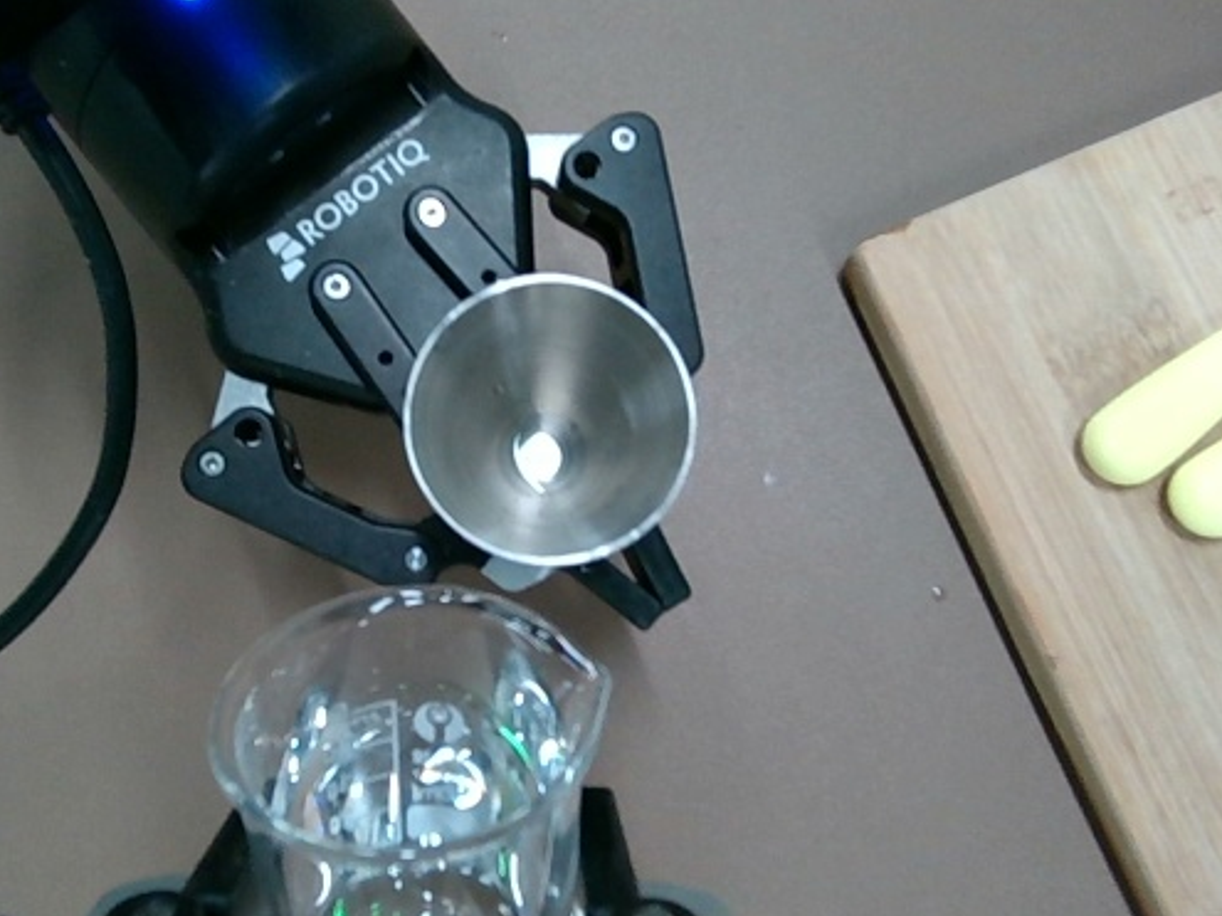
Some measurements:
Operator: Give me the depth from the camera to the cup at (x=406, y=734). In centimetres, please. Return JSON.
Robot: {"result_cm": 13.5}
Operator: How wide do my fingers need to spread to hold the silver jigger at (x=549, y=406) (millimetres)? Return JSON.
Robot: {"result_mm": 46}
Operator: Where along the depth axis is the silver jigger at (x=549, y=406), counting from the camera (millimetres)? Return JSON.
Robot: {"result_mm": 172}
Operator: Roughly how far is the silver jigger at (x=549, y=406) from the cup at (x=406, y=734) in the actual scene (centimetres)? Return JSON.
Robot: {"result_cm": 6.6}
